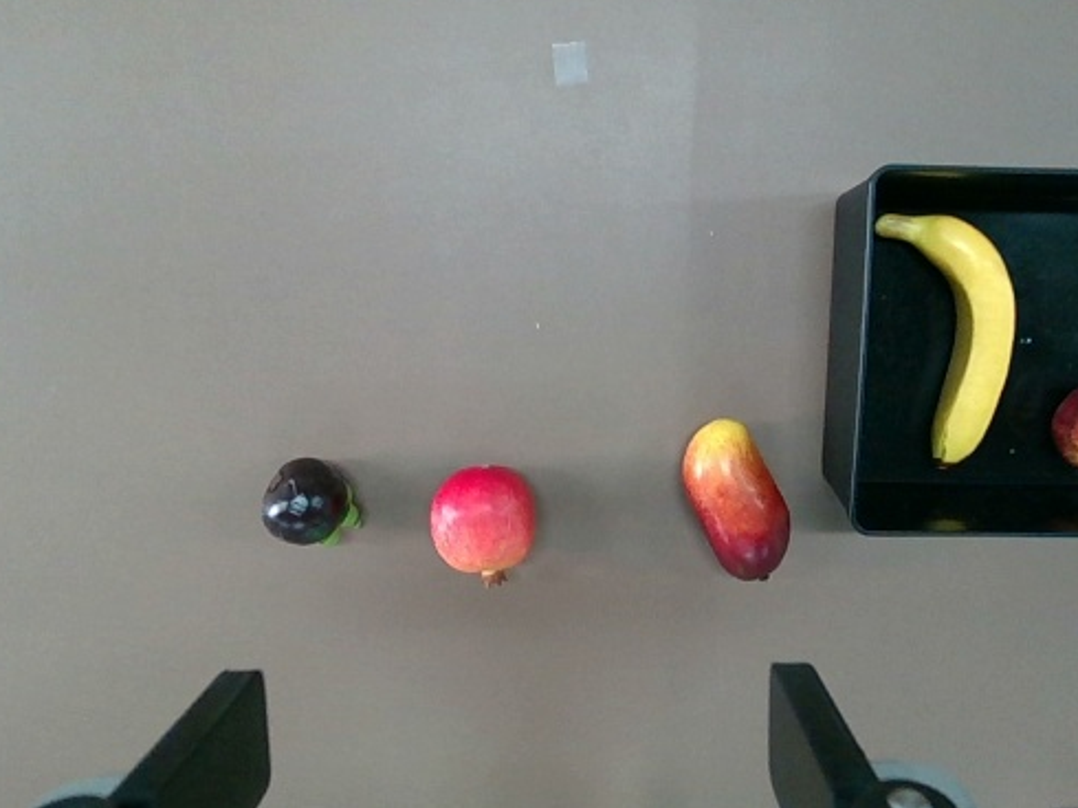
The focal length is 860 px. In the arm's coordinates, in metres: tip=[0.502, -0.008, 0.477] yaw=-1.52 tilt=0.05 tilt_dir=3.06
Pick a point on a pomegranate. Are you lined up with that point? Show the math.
Pomegranate: pixel (485, 520)
Where the gripper would land: (567, 361)
Offset right in the image ≈ -0.058 m
Offset up in the image ≈ -0.102 m
Image right, in the arm's axes = (cos(yaw), sin(yaw)) = (cos(-1.52), sin(-1.52)) = (0.051, -0.999)
Image up, in the arm's axes = (-sin(yaw), cos(yaw)) = (0.999, 0.051)
Move = offset right · image right + offset up · image up = -0.058 · (0.051, -0.999) + (-0.102) · (0.999, 0.051) = (-0.105, 0.053) m
New position = tip + move = (0.502, -0.008) + (-0.105, 0.053) = (0.397, 0.045) m
Distance to move = √((-0.105)² + 0.053²) = 0.118 m
Lined up (within 0.02 m)? 0.118 ≥ 0.02, so no
